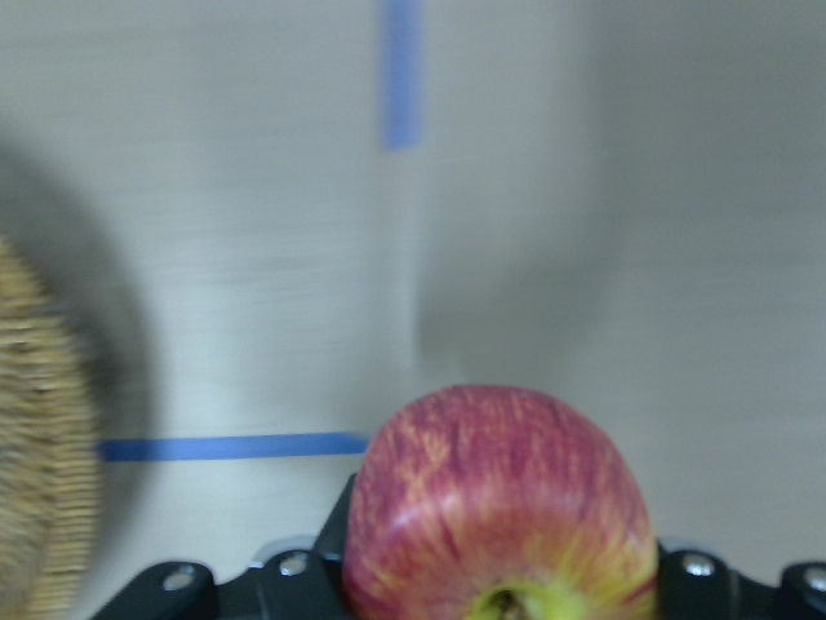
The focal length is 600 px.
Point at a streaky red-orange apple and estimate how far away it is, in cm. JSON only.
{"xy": [497, 509], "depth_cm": 10.8}
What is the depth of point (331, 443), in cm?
25.8
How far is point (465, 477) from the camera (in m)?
0.111
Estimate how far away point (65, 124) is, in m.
0.237
